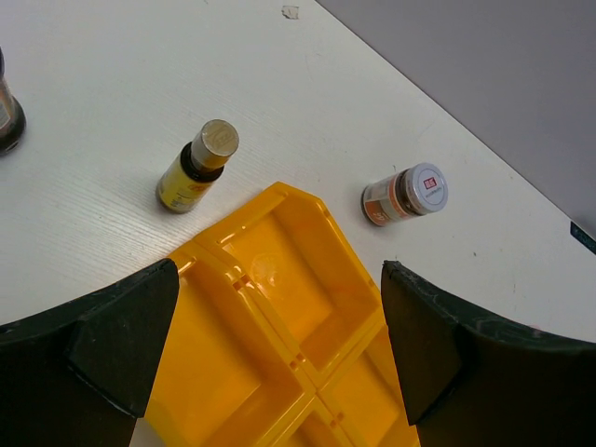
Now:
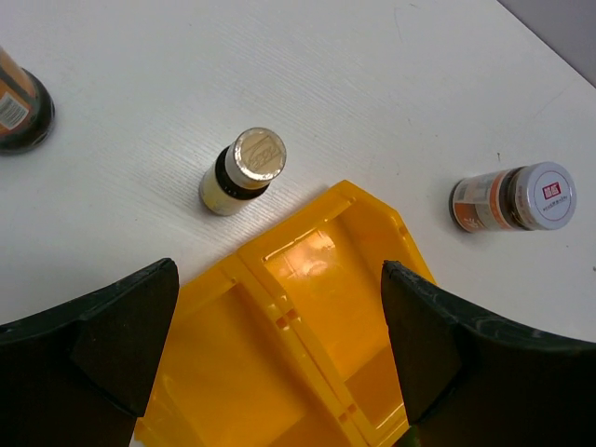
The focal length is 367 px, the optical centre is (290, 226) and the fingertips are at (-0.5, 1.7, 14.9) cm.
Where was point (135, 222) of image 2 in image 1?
[99, 220]
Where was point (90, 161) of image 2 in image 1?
[57, 167]
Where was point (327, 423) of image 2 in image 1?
[280, 383]
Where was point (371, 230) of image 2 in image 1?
[302, 219]
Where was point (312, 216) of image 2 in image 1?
[254, 208]
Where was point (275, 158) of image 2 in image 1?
[231, 141]
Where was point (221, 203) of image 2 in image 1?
[182, 192]
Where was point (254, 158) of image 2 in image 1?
[216, 140]
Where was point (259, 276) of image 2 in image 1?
[216, 253]
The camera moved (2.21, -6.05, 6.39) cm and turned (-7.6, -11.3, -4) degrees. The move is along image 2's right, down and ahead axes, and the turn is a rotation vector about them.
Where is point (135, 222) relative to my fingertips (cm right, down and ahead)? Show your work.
Same point in image 1: (99, 220)
Lens distortion: small
With the camera's turn undone = (99, 220) rotated by (7.6, 11.3, 4) degrees = (184, 163)
Shift in y = 163 - 222 = -59 px
Pixels from centre = 163 - 226 = -63 px
Depth = (focal length × move down - pixels from centre × move ahead) / shift = (367 × (-6.05) - (-63) × 6.39) / (-59) = (-2220.35 - (-402.57)) / (-59) = -1817.78 / (-59) = 30.8 cm
Right of the camera = (x - centre x) × depth / focal length = (135 - 290) × 30.8 / 367 = -13.0 cm
Down from the camera = (y - centre y) × depth / focal length = (222 - 226) × 30.8 / 367 = -0.3 cm
Offset = (right, down, depth) - fingertips = (-13.0, -0.3, 30.8) - (-0.5, 1.7, 14.9) = (-12.5, -2.0, 15.9) cm
Is that point where the fingertips would close? no
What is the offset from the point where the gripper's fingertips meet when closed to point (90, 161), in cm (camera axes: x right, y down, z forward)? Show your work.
Same point in image 1: (57, 167)
Lens distortion: small
With the camera's turn undone = (57, 167) rotated by (7.6, 11.3, 4) degrees = (149, 111)
Shift in x = 149 - 90 = 59 px
Pixels from centre = 149 - 290 = -141 px
Depth = (focal length × move right - pixels from centre × move ahead) / shift = (367 × 2.21 - (-141) × 6.39) / 59 = (811.07 - (-900.99)) / 59 = 1712.06 / 59 = 29.0 cm
Right of the camera ≈ -16.0 cm
Down from the camera ≈ -5.2 cm
Offset = (right, down, depth) - fingertips = (-16.0, -5.2, 29.0) - (-0.5, 1.7, 14.9) = (-15.5, -6.9, 14.1) cm
Is that point where the fingertips would close? no
